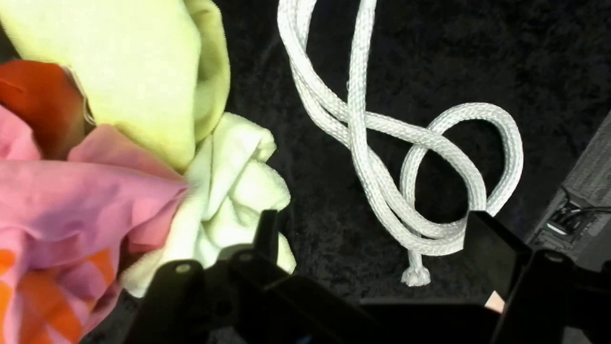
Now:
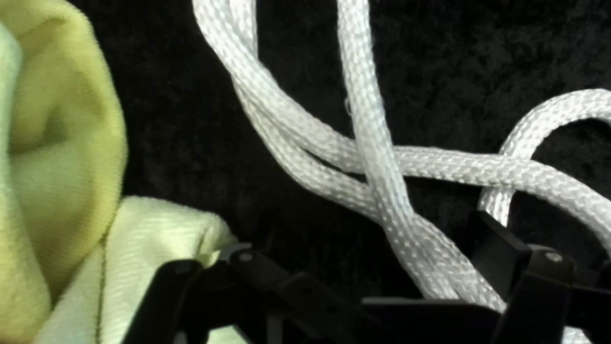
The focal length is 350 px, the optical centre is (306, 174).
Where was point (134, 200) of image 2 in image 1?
[229, 114]
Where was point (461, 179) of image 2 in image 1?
[399, 136]
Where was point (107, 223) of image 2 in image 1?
[216, 123]
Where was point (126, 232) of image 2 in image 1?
[225, 129]
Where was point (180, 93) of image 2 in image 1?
[260, 60]
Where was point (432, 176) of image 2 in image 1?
[384, 132]
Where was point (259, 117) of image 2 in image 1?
[300, 82]
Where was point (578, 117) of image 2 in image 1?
[475, 117]
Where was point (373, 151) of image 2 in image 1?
[353, 112]
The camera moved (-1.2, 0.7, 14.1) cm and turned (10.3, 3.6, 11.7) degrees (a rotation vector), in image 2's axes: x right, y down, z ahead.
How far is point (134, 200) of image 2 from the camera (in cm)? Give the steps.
Match in image 1: (229, 114)
Lens distortion: small
Corrected for the turn = (229, 114) rotated by (-10.3, -3.6, -11.7) degrees = (202, 196)
Disparity in x = 202 − 134 = 68 px
Pixels from centre = 202 − 306 = -104 px
Depth = (focal length × move right − pixels from centre × move ahead) ÷ disparity = (350 × (-1.2) − (-104) × 14.1) ÷ 68 = (-420 − (-1466.4)) ÷ 68 = 1046.4 ÷ 68 = 15.4 cm
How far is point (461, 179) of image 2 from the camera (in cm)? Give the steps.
Match in image 1: (399, 136)
Lens distortion: small
Corrected for the turn = (399, 136) rotated by (-10.3, -3.6, -11.7) degrees = (372, 183)
Disparity in x = 372 − 461 = -89 px
Pixels from centre = 372 − 306 = 66 px
Depth = (focal length × move right − pixels from centre × move ahead) ÷ disparity = (350 × (-1.2) − 66 × 14.1) ÷ (-89) = (-420 − 930.6) ÷ (-89) = -1350.6 ÷ (-89) = 15.2 cm
